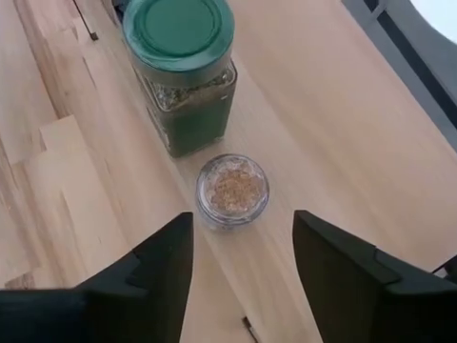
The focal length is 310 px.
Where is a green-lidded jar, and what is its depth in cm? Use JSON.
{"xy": [178, 31], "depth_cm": 12.3}
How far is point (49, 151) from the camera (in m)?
0.37
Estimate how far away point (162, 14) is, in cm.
12.5
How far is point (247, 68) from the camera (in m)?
0.24
